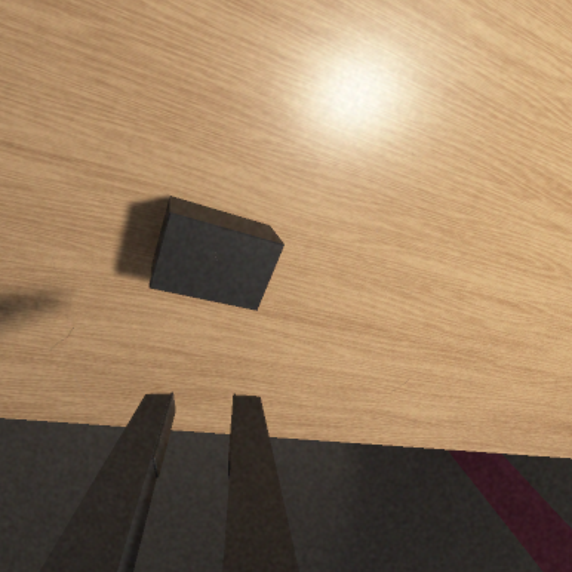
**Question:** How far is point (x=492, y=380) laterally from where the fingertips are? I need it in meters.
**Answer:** Right: 0.250 meters

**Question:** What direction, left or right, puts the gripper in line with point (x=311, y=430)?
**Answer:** Right

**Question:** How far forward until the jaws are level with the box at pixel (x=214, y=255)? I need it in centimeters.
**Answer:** ~8.9 centimeters

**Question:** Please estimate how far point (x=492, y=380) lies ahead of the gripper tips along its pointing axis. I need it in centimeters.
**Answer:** ~17.7 centimeters

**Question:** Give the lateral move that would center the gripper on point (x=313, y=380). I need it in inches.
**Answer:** Right: 2.6 inches

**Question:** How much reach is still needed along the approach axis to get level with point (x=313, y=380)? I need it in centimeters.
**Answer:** ~13.8 centimeters

